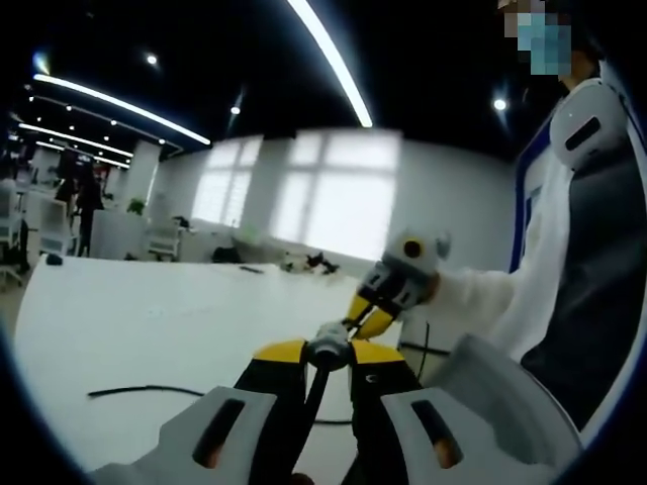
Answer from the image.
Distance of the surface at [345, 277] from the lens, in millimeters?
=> The depth is 2049 mm.
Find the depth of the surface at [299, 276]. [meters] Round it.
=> It's 1.66 m away.
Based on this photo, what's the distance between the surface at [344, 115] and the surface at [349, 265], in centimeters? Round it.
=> They're about 202 cm apart.
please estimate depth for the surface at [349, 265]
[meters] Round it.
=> Close to 2.46 m.
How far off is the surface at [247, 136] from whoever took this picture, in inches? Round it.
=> I'd say 125 in.
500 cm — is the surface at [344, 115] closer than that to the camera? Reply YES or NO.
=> YES.
